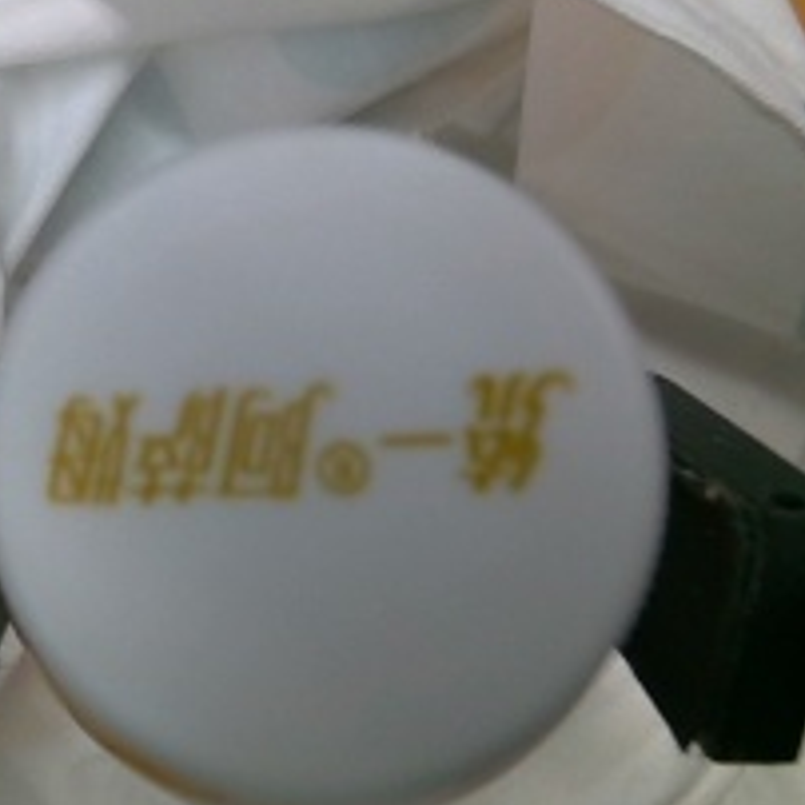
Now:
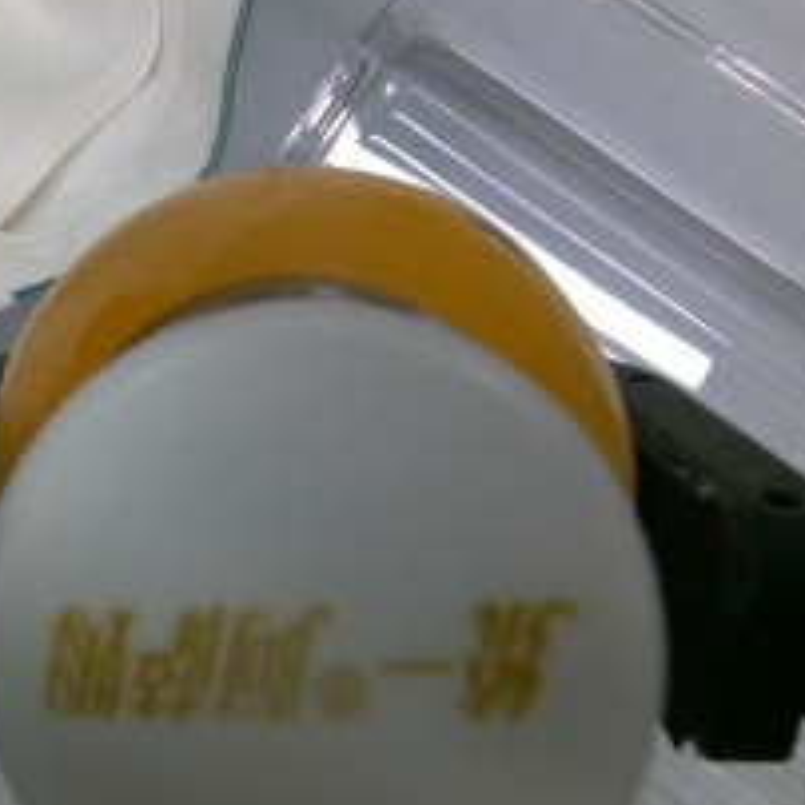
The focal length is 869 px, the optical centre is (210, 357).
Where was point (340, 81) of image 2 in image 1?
hidden
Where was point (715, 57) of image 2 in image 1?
out of view
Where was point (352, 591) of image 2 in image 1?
moved
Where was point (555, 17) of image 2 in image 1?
out of view
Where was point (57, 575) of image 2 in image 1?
moved
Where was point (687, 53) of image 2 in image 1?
out of view
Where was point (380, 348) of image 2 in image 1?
moved
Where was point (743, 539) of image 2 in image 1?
on the gripper
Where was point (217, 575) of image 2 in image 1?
moved
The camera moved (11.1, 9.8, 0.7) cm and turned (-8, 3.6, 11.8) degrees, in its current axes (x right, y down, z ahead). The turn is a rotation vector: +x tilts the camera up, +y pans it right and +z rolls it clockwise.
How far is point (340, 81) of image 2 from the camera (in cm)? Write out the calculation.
In image 1: hidden, so can't triangulate
Depth ≈ 27.6 cm
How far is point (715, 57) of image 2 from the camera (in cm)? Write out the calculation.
In image 1: out of view, so can't triangulate
Depth ≈ 26.6 cm
